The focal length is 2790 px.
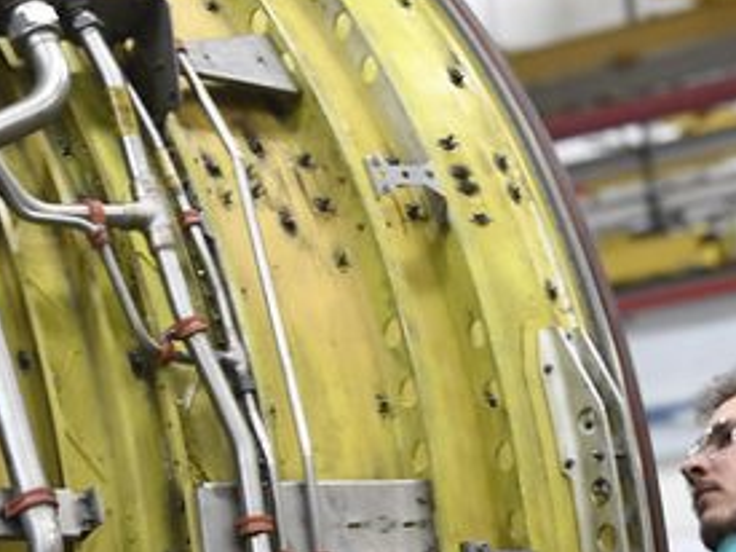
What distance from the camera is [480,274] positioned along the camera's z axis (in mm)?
3148

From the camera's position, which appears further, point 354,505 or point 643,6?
point 643,6

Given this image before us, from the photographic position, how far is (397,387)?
3.06m

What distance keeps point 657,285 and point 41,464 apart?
16467mm

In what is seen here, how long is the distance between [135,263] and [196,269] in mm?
72

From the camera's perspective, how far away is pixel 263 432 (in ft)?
9.40

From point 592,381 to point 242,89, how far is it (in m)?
0.51

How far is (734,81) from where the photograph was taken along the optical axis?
1475cm

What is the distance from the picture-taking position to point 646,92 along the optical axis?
15706mm

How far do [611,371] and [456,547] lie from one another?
327 mm

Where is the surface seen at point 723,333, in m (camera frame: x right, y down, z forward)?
(2.52, 0.41, 19.78)

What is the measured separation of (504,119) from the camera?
3364 millimetres

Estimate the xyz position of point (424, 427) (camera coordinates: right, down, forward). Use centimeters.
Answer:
(6, 16, 303)

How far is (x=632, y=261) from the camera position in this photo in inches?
756

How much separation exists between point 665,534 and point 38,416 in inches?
31.3

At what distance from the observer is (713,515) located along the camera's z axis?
344 cm

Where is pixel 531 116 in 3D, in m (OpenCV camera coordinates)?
(0.20, -0.19, 3.41)

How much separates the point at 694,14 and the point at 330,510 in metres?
12.0

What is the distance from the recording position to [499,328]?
10.3ft
